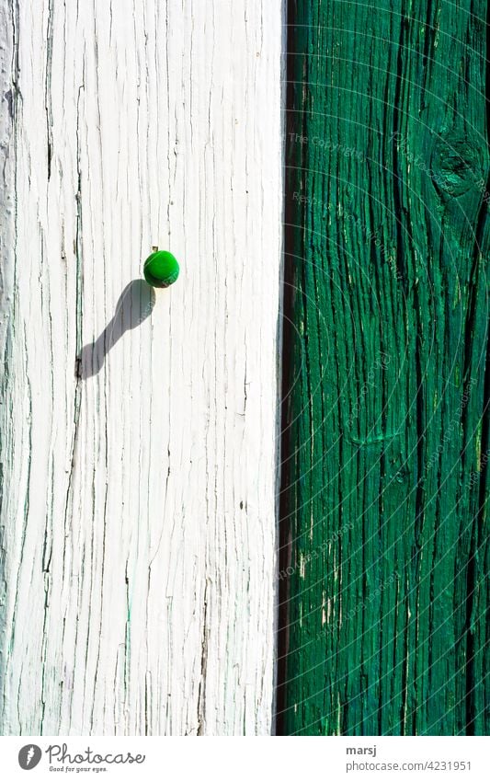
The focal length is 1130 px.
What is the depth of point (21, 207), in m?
0.29
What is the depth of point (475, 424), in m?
0.30
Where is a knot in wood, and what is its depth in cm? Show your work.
Pixel: (455, 165)
Endpoints: (454, 133), (456, 197)
Size in the image = sqrt((456 - 454)^2 + (197 - 133)^2) = 64 px
True size ≈ 1.7 cm
Depth = focal length * true size / size in the image = 1130 * 1.7 / 64 = 30.0 cm
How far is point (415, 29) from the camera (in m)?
0.30
